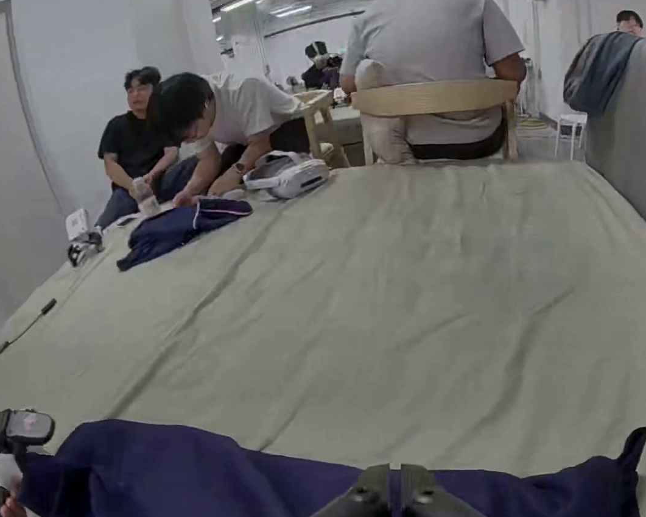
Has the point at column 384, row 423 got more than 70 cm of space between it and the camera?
no
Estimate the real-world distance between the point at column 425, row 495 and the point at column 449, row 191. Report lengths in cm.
77.1
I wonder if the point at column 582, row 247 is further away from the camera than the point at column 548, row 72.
no
